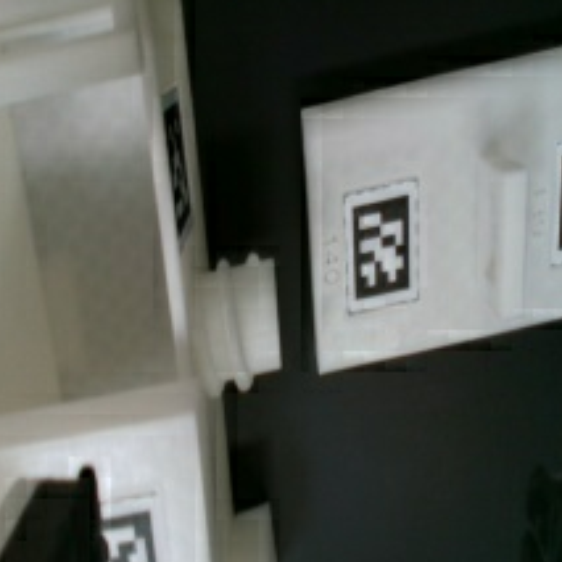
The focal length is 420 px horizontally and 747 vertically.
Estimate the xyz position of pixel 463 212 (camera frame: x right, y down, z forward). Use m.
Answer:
(0.064, -0.014, 0.147)

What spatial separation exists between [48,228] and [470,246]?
0.502ft

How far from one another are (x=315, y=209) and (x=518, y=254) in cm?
6.5

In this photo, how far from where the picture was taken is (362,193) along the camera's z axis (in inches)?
5.71

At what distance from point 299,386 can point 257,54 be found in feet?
0.246

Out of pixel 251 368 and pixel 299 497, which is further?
pixel 299 497

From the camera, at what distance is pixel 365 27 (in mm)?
147

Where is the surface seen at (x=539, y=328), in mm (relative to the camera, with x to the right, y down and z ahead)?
(106, 11, 170)

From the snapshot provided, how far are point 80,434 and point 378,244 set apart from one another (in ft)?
0.328

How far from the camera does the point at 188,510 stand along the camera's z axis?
0.114 meters

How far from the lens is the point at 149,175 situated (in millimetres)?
152

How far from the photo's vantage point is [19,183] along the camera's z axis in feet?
0.486

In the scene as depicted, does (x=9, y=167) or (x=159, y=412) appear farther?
(x=9, y=167)

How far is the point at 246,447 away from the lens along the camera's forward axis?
0.175 metres

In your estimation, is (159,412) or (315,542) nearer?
(159,412)

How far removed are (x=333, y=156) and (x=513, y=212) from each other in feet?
0.187

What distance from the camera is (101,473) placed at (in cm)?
11.1

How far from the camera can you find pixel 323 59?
0.148 m

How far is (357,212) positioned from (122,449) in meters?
0.086

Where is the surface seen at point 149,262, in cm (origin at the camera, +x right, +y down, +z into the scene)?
(-5.0, -0.4, 15.8)

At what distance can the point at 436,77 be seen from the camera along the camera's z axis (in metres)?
0.144
